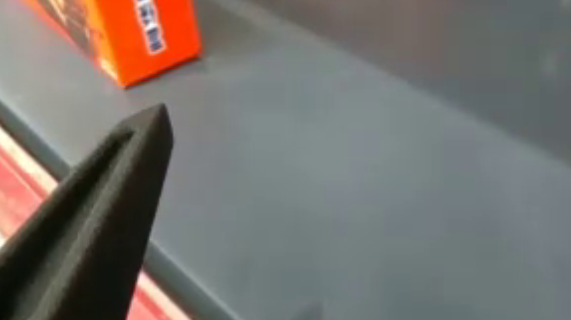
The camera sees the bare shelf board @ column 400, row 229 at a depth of 21.1cm.
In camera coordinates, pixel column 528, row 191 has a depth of 21.7cm.
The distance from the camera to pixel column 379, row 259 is 20.3cm.
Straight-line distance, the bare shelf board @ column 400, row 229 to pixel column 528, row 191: 4.8cm.
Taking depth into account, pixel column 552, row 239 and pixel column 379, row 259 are 5.6cm apart.
